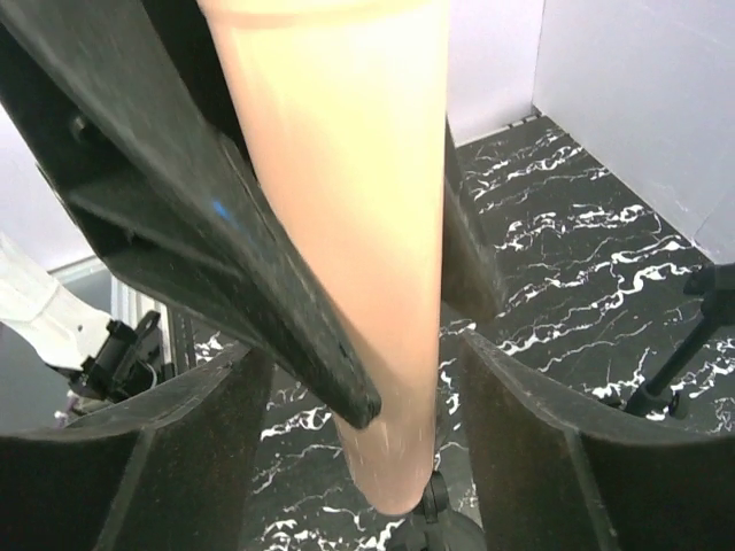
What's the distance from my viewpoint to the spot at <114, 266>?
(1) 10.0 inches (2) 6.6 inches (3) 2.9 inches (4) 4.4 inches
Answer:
4
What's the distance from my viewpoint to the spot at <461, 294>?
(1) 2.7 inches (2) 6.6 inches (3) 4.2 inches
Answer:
3
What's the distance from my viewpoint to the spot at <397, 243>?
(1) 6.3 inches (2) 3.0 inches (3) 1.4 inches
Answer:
2
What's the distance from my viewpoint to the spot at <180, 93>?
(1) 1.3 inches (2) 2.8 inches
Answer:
2
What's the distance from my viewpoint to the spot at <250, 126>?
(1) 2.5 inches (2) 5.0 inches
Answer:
1
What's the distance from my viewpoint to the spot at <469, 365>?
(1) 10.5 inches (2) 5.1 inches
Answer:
2
